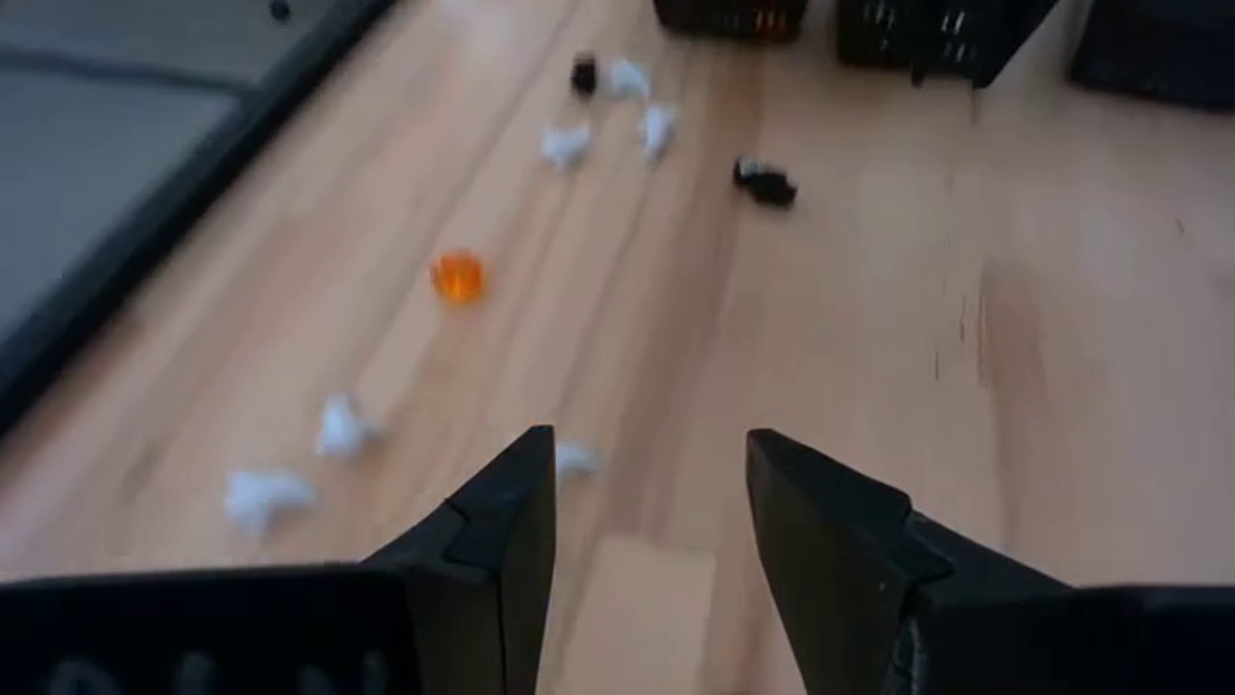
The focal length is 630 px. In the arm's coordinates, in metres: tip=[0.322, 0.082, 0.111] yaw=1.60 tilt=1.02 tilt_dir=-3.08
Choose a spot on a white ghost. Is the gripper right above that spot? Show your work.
White ghost: at (263, 493)
Going straight down, the gripper lands at: (673, 638)
Offset right in the picture ≈ -0.151 m
Offset up in the picture ≈ 0.050 m
Picture right, in the arm's axes = (cos(yaw), sin(yaw)) = (cos(1.60), sin(1.60)) = (-0.029, 1.000)
Picture up, in the arm's axes = (-sin(yaw), cos(yaw)) = (-1.000, -0.029)
Move = offset right * picture right + offset up * picture up = -0.151 * (-0.029, 1.000) + 0.050 * (-1.000, -0.029) = (-0.046, -0.152) m
New position = tip + move = (0.322, 0.082) + (-0.046, -0.152) = (0.276, -0.070) m
Distance to move = sqrt((-0.046)^2 + (-0.152)^2) = 0.159 m
Lined up (within 0.02 m)? 0.159 >= 0.02, so no
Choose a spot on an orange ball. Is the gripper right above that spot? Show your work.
Orange ball: at (456, 269)
Going straight down, the gripper lands at: (673, 638)
Offset right in the picture ≈ -0.092 m
Offset up in the picture ≈ 0.155 m
Picture right, in the arm's axes = (cos(yaw), sin(yaw)) = (cos(1.60), sin(1.60)) = (-0.029, 1.000)
Picture up, in the arm's axes = (-sin(yaw), cos(yaw)) = (-1.000, -0.029)
Move = offset right * picture right + offset up * picture up = -0.092 * (-0.029, 1.000) + 0.155 * (-1.000, -0.029) = (-0.152, -0.096) m
New position = tip + move = (0.322, 0.082) + (-0.152, -0.096) = (0.170, -0.014) m
Distance to move = sqrt((-0.152)^2 + (-0.096)^2) = 0.180 m
Lined up (within 0.02 m)? 0.180 >= 0.02, so no
